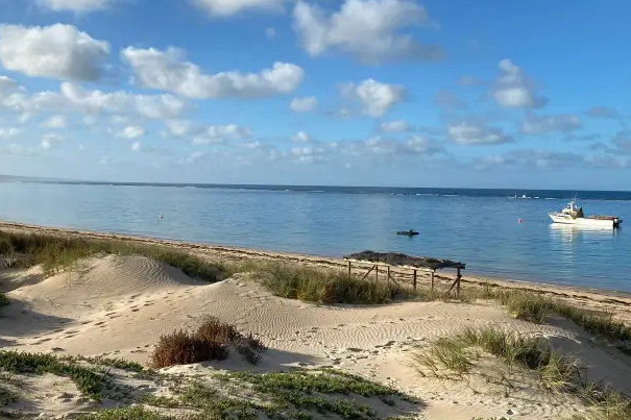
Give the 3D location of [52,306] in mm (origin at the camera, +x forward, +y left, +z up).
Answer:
(13321, 6210, -2299)

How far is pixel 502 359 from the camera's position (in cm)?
920

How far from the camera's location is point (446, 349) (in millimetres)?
9314

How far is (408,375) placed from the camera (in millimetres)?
9048

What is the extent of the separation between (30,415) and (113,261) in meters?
11.7

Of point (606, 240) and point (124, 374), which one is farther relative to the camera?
point (606, 240)

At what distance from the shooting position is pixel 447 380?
338 inches

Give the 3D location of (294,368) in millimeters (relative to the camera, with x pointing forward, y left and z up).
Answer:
(9164, 339, -2512)

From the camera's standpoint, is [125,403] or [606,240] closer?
[125,403]

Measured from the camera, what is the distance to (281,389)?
6990mm

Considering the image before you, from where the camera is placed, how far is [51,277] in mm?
15301

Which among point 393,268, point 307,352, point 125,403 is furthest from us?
point 393,268

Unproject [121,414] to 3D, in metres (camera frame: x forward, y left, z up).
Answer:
(5.07, 1.73, -1.82)

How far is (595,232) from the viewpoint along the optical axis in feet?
161

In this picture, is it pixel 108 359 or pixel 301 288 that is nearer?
pixel 108 359

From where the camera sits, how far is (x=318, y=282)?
48.9 ft

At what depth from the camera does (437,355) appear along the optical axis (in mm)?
9140

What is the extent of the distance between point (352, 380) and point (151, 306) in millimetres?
6462

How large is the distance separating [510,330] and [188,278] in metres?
9.49

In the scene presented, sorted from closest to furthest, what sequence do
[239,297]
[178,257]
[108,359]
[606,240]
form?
[108,359]
[239,297]
[178,257]
[606,240]

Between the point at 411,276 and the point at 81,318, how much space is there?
13.8m

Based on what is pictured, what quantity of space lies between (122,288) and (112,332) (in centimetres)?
413

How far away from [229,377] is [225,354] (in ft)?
6.02
